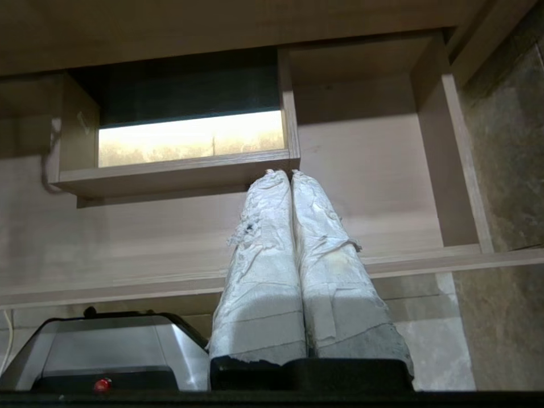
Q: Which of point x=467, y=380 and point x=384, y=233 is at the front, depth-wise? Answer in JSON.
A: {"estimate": "point x=384, y=233"}
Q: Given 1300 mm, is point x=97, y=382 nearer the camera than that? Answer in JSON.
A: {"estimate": true}
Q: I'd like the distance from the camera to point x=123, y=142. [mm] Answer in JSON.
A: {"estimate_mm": 734}
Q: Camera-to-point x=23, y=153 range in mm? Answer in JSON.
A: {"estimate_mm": 695}
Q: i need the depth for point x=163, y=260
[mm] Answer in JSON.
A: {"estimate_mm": 646}
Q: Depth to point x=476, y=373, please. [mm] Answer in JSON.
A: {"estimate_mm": 820}
